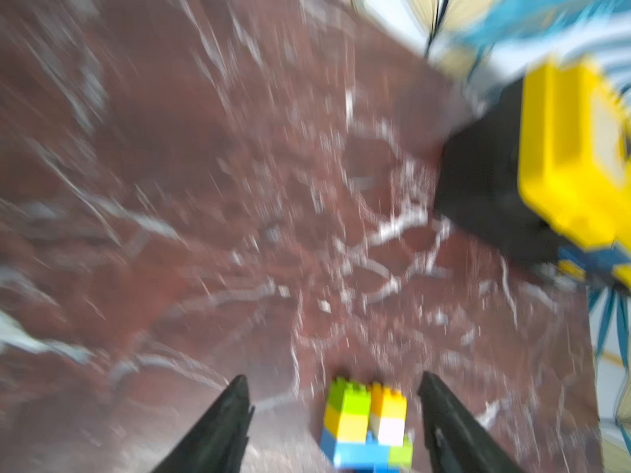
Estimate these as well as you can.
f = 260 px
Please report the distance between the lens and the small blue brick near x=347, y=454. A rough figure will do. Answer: 10 inches
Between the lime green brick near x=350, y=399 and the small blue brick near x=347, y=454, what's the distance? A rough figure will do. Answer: 2 inches
